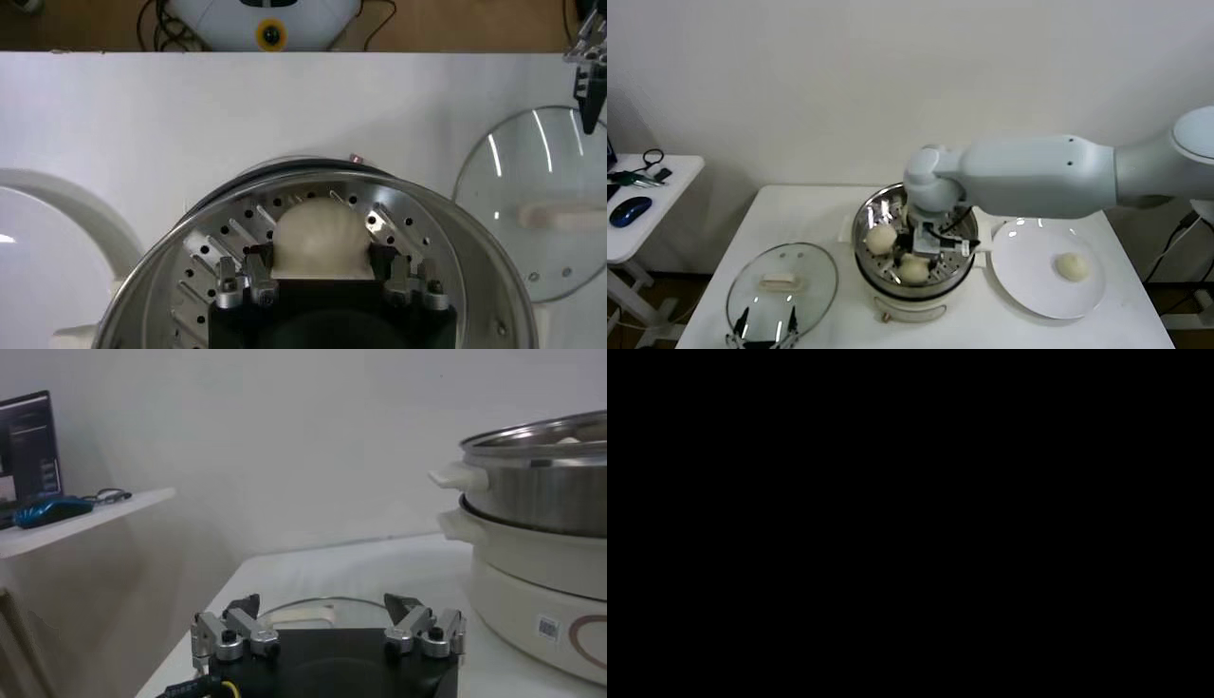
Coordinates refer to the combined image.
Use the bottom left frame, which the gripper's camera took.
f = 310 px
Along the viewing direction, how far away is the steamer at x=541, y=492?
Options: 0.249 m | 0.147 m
0.249 m
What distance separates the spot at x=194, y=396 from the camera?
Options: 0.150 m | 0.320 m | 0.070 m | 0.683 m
0.683 m
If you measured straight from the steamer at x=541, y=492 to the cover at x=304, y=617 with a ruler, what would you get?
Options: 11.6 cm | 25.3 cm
25.3 cm
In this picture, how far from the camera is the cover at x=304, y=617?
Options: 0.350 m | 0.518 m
0.350 m
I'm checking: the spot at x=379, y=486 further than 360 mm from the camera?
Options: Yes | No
Yes
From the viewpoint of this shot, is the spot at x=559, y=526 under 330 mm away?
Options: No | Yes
Yes
